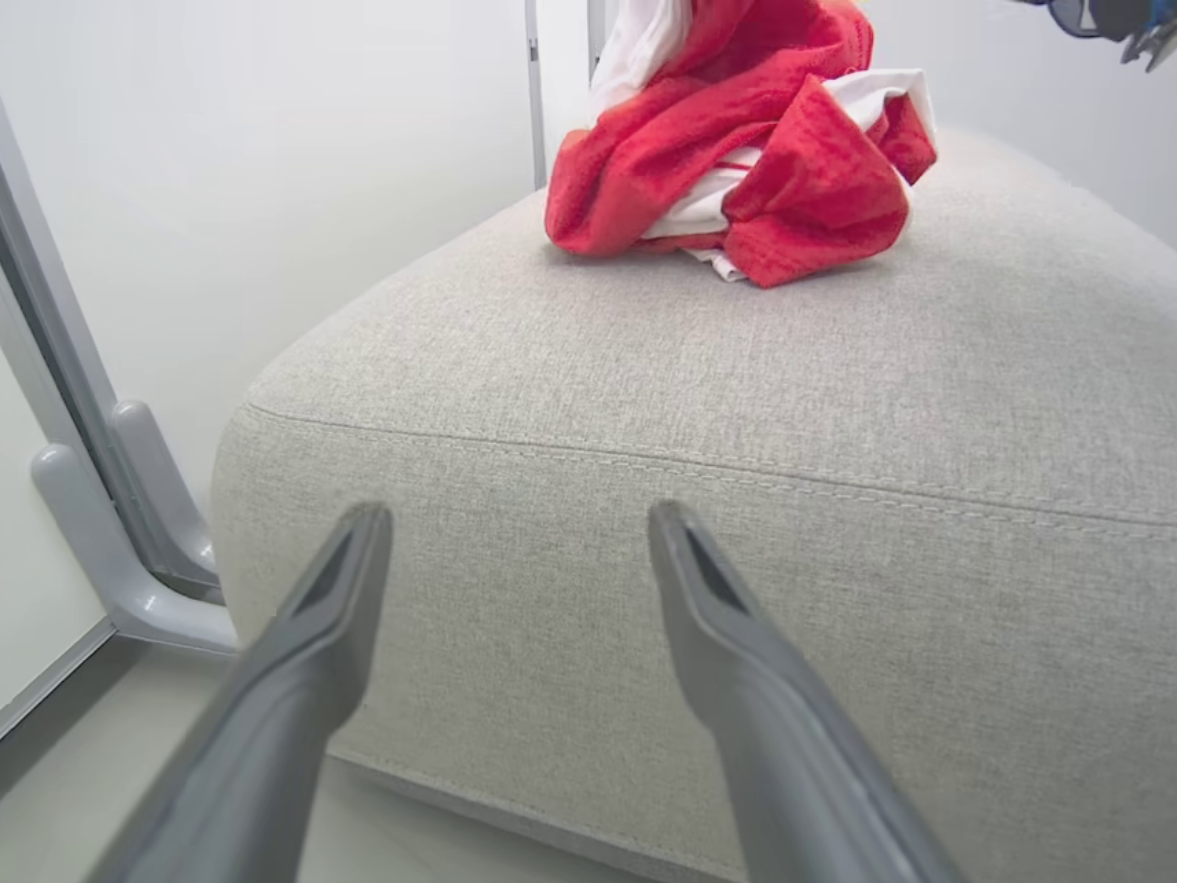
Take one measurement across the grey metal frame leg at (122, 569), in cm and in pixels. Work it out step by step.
Physical size ≈ 19.8 cm
Endpoints: (31, 470), (196, 648)
Apparent size = √((196 - 31)² + (648 - 470)²) = 243 px
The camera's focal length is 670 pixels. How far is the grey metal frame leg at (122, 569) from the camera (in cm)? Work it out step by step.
Depth = focal length × physical size / apparent size = 670 × 19.8 / 243 = 54.6 cm
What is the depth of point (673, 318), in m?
0.316
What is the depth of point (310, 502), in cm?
32.0
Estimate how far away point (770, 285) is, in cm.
32.4
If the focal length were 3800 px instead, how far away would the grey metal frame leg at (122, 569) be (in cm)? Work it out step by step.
Depth = focal length × physical size / apparent size = 3800 × 19.8 / 243 = 309.6 cm
